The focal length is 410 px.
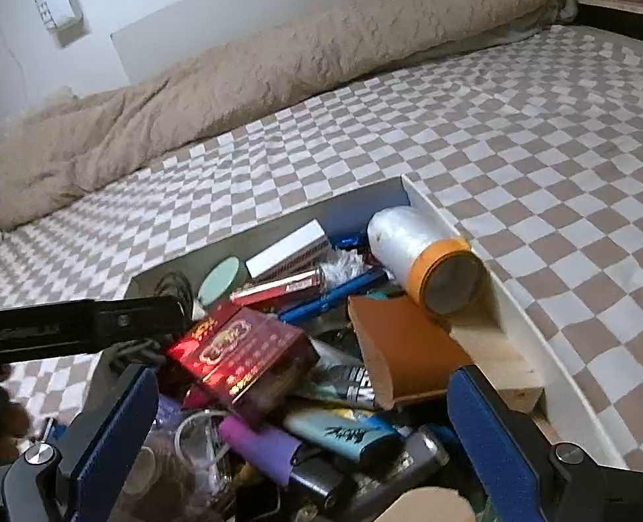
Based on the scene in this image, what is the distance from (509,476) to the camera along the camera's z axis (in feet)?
0.242

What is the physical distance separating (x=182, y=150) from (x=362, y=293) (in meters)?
0.894

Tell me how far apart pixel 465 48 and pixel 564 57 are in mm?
272

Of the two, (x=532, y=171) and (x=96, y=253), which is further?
(x=96, y=253)

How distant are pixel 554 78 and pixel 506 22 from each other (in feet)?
1.112

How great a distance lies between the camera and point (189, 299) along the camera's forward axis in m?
0.311

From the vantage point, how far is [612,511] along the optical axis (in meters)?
0.056

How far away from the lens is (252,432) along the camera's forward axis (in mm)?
196

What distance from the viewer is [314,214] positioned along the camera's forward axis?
345 mm

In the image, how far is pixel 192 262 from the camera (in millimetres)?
349

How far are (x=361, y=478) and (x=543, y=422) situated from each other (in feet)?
0.308

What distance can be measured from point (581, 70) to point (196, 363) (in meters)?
0.885

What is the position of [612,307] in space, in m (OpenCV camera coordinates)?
(0.239, 0.038, 0.271)

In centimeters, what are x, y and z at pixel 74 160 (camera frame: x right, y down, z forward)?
(-71.4, -29.4, 100.2)

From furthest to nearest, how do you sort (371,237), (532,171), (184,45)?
1. (184,45)
2. (532,171)
3. (371,237)

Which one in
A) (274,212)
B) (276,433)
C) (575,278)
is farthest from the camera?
(274,212)

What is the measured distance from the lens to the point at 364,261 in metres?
0.317

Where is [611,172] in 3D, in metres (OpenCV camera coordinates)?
(0.360, -0.108, 0.403)

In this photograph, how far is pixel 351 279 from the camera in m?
0.286

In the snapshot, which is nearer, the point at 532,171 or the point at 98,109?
the point at 532,171

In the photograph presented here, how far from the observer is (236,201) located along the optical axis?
661 millimetres

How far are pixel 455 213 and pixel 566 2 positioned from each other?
0.982 meters

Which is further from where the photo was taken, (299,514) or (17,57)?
(17,57)
